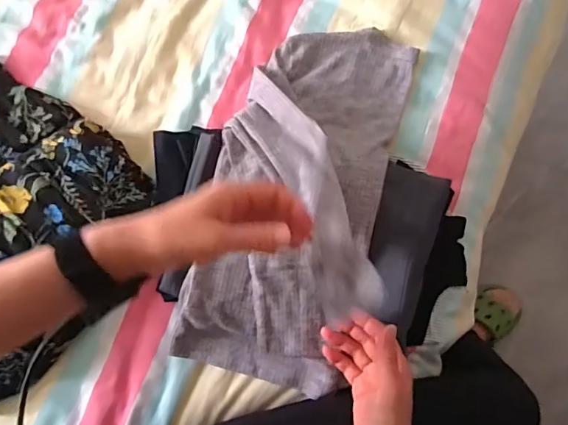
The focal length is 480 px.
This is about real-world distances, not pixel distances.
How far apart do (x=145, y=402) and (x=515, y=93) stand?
62.1cm

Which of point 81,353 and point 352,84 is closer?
point 81,353

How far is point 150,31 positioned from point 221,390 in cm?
47.7

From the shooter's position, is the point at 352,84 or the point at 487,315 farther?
the point at 487,315

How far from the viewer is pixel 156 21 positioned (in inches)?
26.20

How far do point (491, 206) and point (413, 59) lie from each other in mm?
226

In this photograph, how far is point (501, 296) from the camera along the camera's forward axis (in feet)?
3.26

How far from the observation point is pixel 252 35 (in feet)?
2.15

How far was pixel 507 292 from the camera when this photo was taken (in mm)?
997

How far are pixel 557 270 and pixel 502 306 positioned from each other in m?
0.22

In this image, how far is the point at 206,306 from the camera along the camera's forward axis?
0.53 metres

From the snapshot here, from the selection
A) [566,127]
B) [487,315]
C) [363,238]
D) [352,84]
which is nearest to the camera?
[363,238]

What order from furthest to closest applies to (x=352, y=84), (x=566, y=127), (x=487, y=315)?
(x=566, y=127), (x=487, y=315), (x=352, y=84)

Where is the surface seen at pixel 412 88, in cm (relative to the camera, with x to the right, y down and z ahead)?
(17.2, -16.6, 63.9)

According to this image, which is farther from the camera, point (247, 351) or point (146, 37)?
point (146, 37)

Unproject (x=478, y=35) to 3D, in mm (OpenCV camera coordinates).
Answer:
(267, -243, 650)

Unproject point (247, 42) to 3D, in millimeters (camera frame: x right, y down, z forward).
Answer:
(-49, -231, 654)

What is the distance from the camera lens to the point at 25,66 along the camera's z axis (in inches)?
25.52

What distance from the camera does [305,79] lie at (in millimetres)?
630

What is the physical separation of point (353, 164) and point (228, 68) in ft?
0.74

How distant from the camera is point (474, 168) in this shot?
623 mm

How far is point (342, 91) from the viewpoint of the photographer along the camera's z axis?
0.63m

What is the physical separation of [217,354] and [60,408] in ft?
0.62
